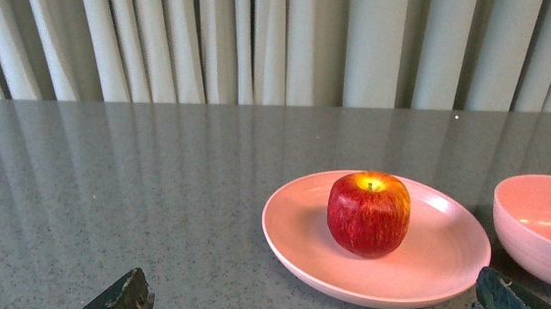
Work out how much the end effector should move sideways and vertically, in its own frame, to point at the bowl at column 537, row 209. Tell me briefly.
The gripper should go 24.8 centimetres right and 13.2 centimetres down.

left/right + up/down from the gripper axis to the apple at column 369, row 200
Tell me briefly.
The gripper should go 6.9 centimetres right and 8.9 centimetres down.

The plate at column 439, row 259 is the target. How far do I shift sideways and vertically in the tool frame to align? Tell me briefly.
You'd move 13.9 centimetres right and 15.1 centimetres down.

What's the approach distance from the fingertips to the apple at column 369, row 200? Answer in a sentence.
The approach-axis offset between the TCP and the apple at column 369, row 200 is 18.3 centimetres.

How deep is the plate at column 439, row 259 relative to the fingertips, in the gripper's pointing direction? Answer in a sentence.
The axial distance from the jaws to the plate at column 439, row 259 is 18.6 centimetres.

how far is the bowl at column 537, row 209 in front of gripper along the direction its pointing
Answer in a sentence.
Along the gripper's pointing direction, the bowl at column 537, row 209 lies ahead of the fingertips by 23.6 centimetres.

